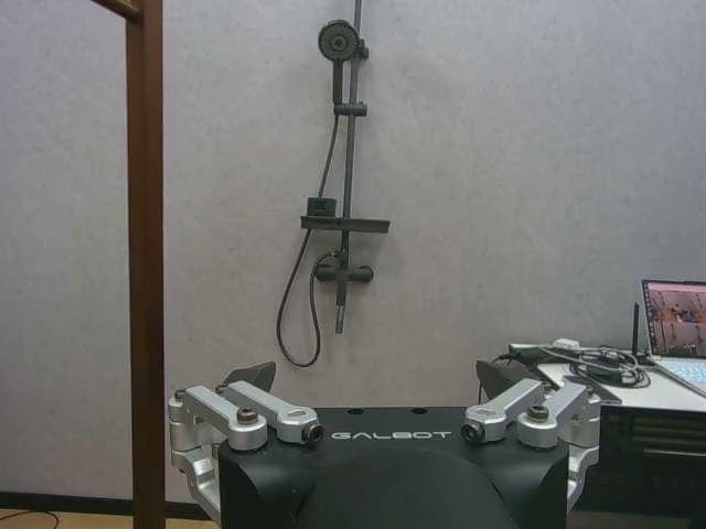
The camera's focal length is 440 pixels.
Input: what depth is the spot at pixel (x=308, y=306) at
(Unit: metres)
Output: 1.488
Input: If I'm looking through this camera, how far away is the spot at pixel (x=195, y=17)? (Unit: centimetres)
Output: 140.4
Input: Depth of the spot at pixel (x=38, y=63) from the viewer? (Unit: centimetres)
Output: 144.1
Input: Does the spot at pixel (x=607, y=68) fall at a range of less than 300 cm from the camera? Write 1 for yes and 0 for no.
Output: 1
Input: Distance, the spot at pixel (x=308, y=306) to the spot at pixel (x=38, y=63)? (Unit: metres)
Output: 1.221
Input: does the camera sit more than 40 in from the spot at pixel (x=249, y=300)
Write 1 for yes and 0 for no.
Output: 1
